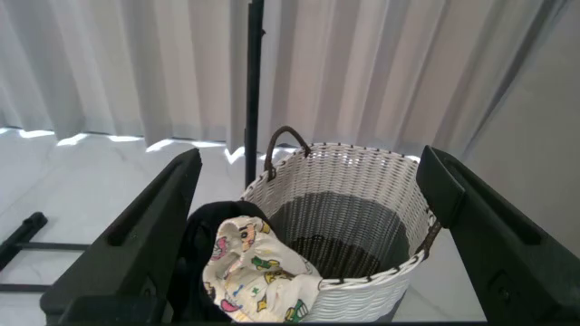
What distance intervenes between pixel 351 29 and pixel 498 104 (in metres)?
0.68

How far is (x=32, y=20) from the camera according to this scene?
41.79 inches

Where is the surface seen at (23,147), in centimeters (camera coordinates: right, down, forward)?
(-114.7, -7.0, 125.2)

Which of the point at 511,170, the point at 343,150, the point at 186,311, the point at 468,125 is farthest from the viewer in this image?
the point at 468,125

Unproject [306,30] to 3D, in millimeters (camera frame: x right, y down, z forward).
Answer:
(76, -509, 1118)

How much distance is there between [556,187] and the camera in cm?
89.6

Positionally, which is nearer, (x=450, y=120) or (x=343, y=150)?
(x=343, y=150)

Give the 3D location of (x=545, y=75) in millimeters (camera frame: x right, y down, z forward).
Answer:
(901, -306, 1001)

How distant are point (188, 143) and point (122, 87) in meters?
0.37

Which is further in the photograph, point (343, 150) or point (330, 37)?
point (330, 37)

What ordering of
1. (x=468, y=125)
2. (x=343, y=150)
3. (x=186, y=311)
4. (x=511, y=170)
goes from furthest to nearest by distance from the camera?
(x=468, y=125)
(x=511, y=170)
(x=343, y=150)
(x=186, y=311)

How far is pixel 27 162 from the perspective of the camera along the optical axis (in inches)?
46.55

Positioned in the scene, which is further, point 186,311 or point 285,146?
point 285,146

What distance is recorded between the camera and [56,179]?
44.47 inches

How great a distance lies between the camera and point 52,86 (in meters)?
1.21

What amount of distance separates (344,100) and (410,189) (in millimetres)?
682

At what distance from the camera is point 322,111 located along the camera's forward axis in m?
1.32

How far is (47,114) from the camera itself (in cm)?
125.1

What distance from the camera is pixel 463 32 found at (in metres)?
1.11

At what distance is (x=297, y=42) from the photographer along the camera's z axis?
1.15 meters

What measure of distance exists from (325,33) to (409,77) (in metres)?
0.40

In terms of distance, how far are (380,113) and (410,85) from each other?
0.17 m

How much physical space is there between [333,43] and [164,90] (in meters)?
0.74
